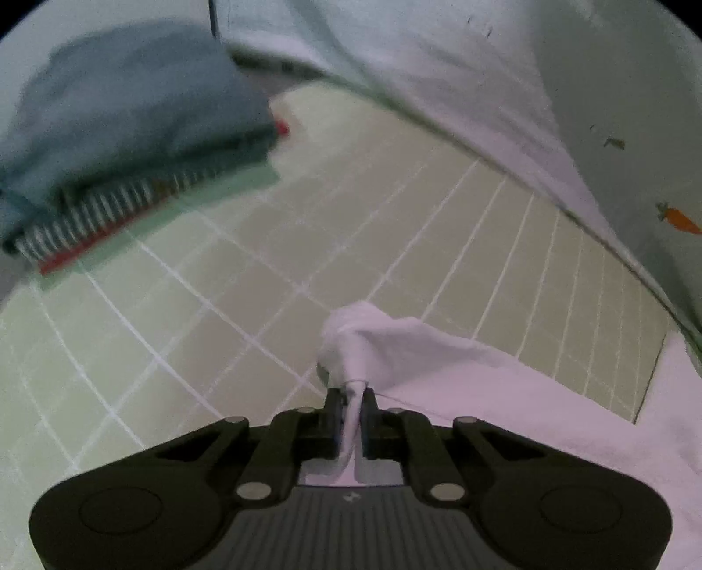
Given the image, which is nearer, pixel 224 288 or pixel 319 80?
pixel 224 288

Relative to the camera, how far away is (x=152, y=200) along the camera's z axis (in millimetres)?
215

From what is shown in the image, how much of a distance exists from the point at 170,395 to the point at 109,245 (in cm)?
13.5

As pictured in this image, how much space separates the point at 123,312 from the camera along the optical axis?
0.603 feet

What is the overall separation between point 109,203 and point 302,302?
16.3 centimetres

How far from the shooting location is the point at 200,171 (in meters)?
0.223

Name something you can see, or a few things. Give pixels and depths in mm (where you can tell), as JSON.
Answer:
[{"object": "white garment", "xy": [505, 386]}, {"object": "white grid", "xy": [263, 272], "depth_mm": 215}]

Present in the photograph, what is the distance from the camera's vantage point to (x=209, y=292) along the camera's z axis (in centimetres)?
20.2

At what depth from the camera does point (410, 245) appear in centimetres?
24.8

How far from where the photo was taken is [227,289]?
0.674 feet

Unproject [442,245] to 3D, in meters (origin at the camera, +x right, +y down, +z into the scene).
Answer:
(0.071, -0.057, 0.255)

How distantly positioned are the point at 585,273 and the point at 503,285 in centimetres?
12.8

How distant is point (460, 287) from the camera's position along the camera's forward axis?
0.784 ft

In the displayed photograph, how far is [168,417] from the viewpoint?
0.163 meters

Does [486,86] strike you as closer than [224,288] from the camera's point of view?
No

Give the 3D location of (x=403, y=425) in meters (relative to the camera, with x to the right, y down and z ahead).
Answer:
(0.015, 0.031, 0.093)

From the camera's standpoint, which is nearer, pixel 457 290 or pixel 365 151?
pixel 457 290

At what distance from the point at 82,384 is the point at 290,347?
143 millimetres
